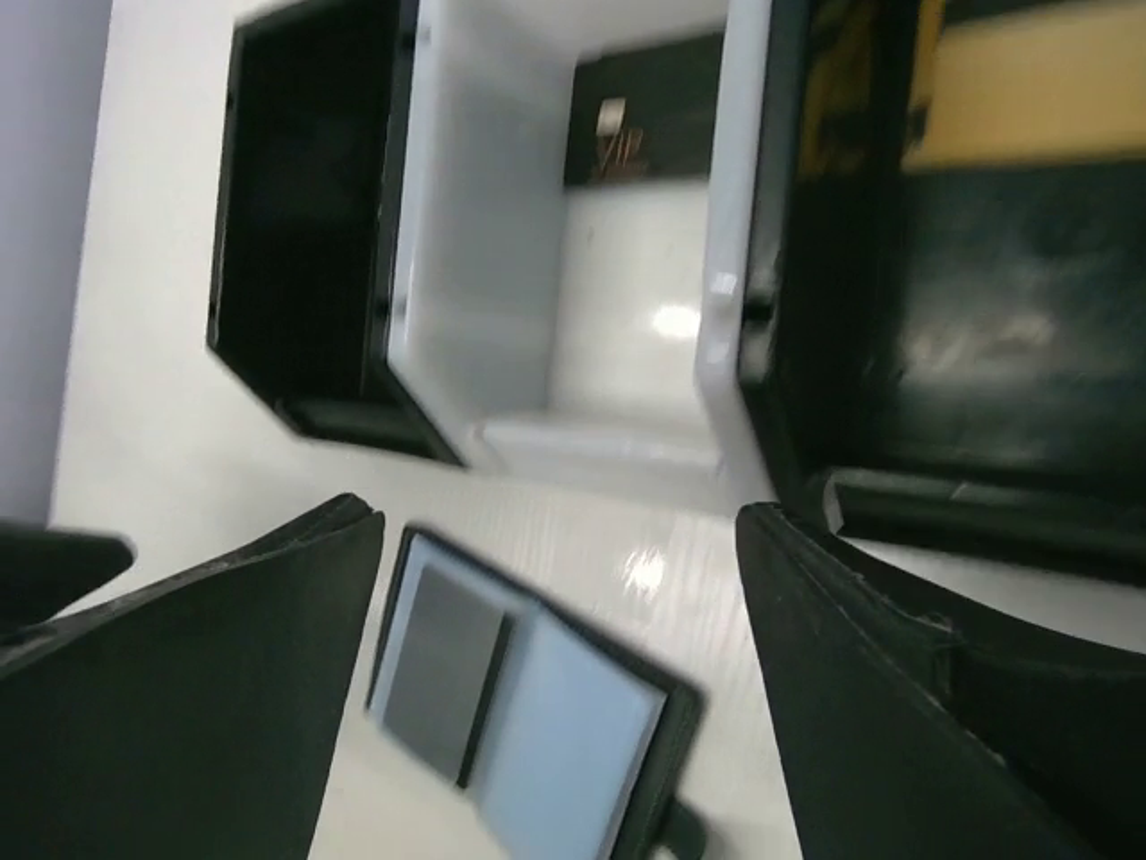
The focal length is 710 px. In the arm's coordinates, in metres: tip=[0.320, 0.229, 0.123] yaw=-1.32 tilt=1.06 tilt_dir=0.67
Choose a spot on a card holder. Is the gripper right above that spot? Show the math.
Card holder: pixel (563, 733)
Where the gripper would land: (707, 498)
Error right in the picture ≈ -0.071 m
Error up in the picture ≈ -0.093 m
Picture right, in the arm's axes = (cos(yaw), sin(yaw)) = (cos(-1.32), sin(-1.32)) = (0.248, -0.969)
Picture up, in the arm's axes = (-sin(yaw), cos(yaw)) = (0.969, 0.248)
Move = error right · picture right + error up · picture up = -0.071 · (0.248, -0.969) + (-0.093) · (0.969, 0.248) = (-0.108, 0.046) m
Goal = tip + move = (0.320, 0.229) + (-0.108, 0.046) = (0.212, 0.275) m
Distance to move = √((-0.108)² + 0.046²) = 0.117 m
Lined up (within 0.02 m)? 0.117 ≥ 0.02, so no
